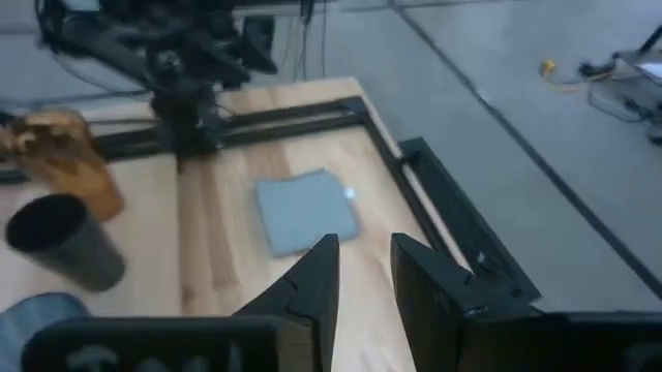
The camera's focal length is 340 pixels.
### gripper pushed 0.4 m where it points... still short of the black cup at (56, 234)? Format: JSON
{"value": false}

### Horizontal alignment with the black cup at (56, 234) requires moving which way, left or right? Format: JSON
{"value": "left"}

